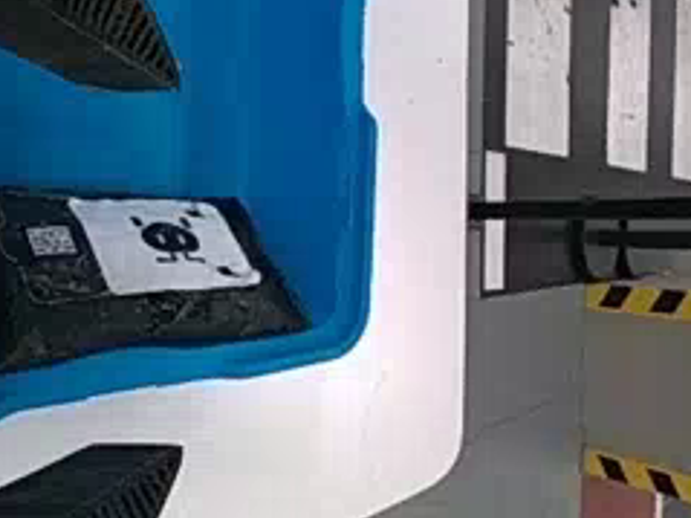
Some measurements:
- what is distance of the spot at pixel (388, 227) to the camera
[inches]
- 17 in
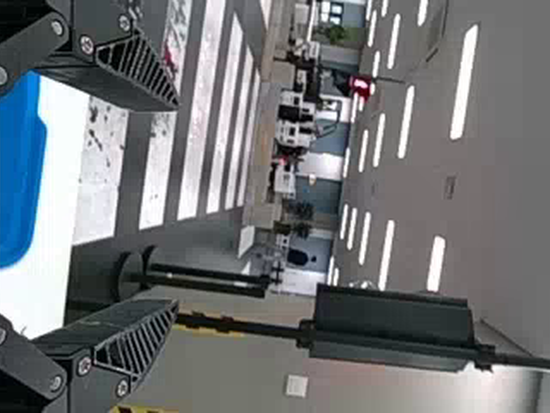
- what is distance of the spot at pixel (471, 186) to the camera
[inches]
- 141 in
